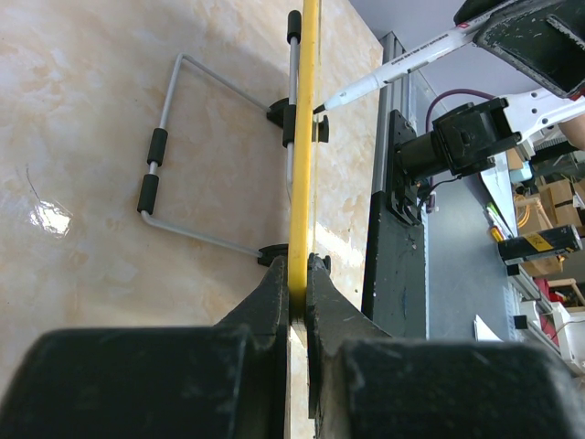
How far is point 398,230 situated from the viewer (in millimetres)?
490

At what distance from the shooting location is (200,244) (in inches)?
10.40

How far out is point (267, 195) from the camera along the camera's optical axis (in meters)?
0.329

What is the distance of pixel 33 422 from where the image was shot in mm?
32

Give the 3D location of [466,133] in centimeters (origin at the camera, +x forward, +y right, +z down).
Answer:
(44.8, 21.4, -11.0)

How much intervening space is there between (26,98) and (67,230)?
0.266 ft

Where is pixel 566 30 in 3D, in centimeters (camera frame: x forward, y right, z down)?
(17.3, 13.2, -9.3)

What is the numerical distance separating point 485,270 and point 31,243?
0.742 m

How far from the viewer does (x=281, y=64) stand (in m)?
0.397

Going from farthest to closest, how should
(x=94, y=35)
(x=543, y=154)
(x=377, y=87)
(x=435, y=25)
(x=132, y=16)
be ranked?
(x=543, y=154) → (x=435, y=25) → (x=132, y=16) → (x=94, y=35) → (x=377, y=87)

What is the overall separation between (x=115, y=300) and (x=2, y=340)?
0.054 metres

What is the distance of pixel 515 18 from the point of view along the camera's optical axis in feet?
0.534

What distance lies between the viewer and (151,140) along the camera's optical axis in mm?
256

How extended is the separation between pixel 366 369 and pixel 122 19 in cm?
31.5

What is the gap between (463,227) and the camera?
0.686 metres

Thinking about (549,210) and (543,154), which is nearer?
(549,210)

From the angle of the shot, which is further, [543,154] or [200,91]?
[543,154]

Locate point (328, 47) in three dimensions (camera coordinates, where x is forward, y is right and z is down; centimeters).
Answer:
(49.4, 4.4, -24.1)

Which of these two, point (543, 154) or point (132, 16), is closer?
point (132, 16)

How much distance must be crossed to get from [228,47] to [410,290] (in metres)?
0.362

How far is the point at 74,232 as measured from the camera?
0.206 m

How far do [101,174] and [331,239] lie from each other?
23.1 centimetres

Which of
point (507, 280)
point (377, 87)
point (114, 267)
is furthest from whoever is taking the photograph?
point (507, 280)
